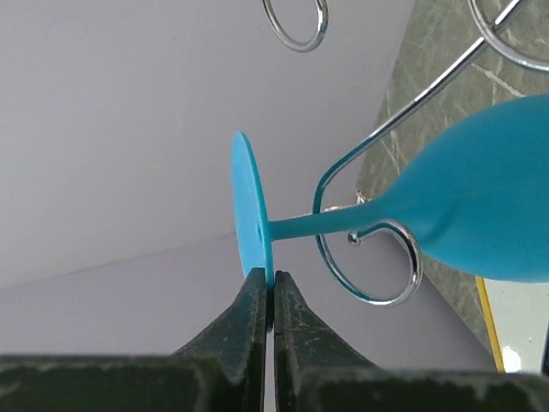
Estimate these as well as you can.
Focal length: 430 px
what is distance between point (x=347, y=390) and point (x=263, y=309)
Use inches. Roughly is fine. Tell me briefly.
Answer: The distance from point (x=347, y=390) to point (x=263, y=309) is 3 in.
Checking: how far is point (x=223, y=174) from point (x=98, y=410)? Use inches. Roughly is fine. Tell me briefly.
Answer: The 3D distance between point (x=223, y=174) and point (x=98, y=410) comes to 23 in.
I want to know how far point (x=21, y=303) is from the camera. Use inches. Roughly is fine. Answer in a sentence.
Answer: From where the picture was taken, point (x=21, y=303) is about 22 in away.
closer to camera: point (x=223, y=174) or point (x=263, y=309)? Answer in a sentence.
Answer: Comparing point (x=223, y=174) with point (x=263, y=309), the nearer to the camera is point (x=263, y=309).
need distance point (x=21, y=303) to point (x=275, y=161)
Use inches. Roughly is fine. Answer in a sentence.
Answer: In the real scene, point (x=21, y=303) and point (x=275, y=161) are separated by 15 in, point to point.
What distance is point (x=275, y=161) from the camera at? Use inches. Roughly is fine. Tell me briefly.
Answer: The scene depth at point (x=275, y=161) is 25 in.
